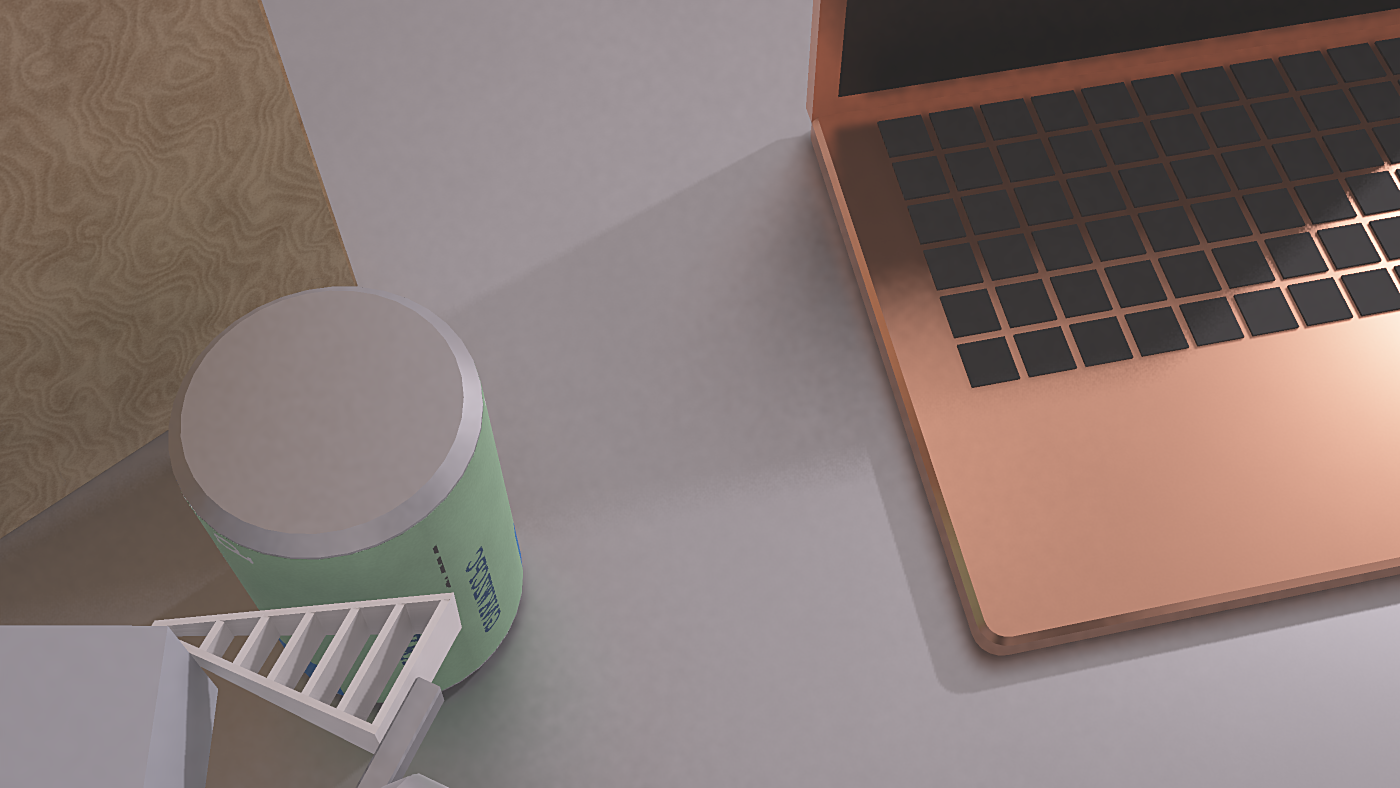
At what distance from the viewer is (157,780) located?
11.16 inches

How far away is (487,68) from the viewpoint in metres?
0.544

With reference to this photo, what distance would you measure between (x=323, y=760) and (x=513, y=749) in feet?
0.175

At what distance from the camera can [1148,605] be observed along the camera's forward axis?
0.426m

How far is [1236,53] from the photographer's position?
53.6 centimetres

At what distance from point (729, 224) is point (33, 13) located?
0.242 meters

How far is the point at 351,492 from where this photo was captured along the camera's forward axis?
0.333m

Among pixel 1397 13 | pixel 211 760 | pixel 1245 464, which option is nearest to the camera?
pixel 211 760

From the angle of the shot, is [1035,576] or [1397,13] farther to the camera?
[1397,13]

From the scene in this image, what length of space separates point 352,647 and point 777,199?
10.10 inches

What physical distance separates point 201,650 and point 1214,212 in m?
0.358

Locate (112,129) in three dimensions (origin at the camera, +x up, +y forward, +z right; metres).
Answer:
(0.066, 0.367, -0.147)

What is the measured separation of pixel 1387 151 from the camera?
1.680 ft

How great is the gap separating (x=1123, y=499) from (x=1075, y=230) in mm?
100

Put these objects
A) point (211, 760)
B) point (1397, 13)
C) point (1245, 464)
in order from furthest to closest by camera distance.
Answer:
point (1397, 13) > point (1245, 464) > point (211, 760)

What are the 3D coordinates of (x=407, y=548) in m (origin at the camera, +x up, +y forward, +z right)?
(-0.036, 0.340, -0.068)

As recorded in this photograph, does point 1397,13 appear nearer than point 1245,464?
No

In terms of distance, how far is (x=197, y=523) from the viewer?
450 mm

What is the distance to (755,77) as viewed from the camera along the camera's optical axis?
543mm

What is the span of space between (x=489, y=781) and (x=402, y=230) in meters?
0.196

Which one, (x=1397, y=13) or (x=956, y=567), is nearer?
(x=956, y=567)

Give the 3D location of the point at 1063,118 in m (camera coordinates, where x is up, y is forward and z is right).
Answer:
(0.098, 0.518, 0.129)

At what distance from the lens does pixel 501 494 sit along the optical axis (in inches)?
15.16
